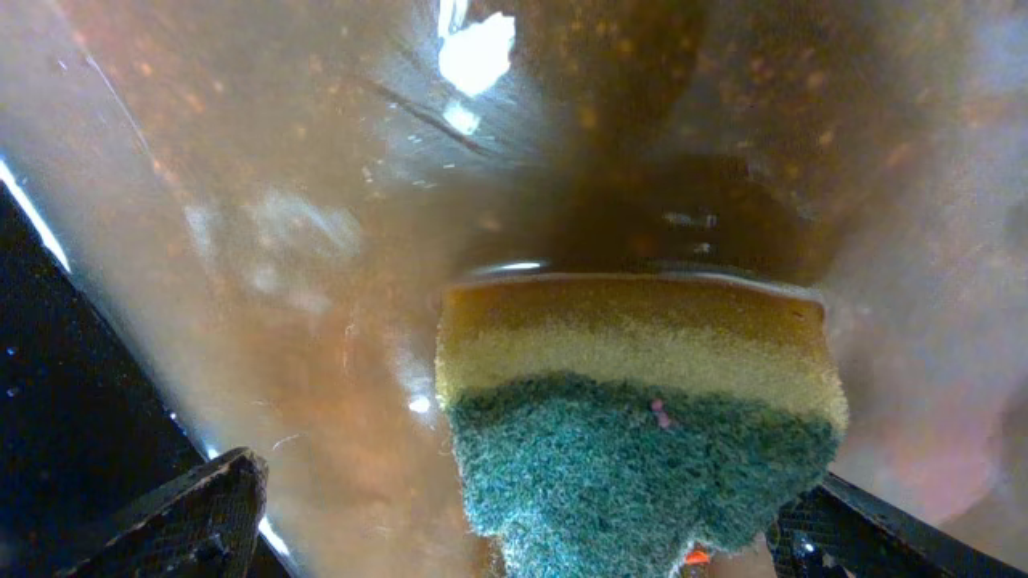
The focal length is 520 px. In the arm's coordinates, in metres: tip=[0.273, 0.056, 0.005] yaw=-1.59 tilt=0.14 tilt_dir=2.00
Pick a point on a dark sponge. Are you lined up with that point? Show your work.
Dark sponge: pixel (601, 488)
Spot straight below the gripper: (508, 478)
Offset right in the image ≈ 0.015 m
Offset up in the image ≈ 0.013 m
Image right, in the arm's axes = (cos(yaw), sin(yaw)) = (cos(-1.59), sin(-1.59)) = (-0.019, -1.000)
Image up, in the arm's axes = (-sin(yaw), cos(yaw)) = (1.000, -0.019)
Move = offset right × image right + offset up × image up = 0.015 × (-0.019, -1.000) + 0.013 × (1.000, -0.019) = (0.013, -0.015) m
Goal = tip + move = (0.273, 0.056) + (0.013, -0.015) = (0.286, 0.041) m
Distance to move = √(0.013² + (-0.015)²) = 0.01985 m
Lined up (within 0.02 m)? 0.01985 < 0.02, so yes
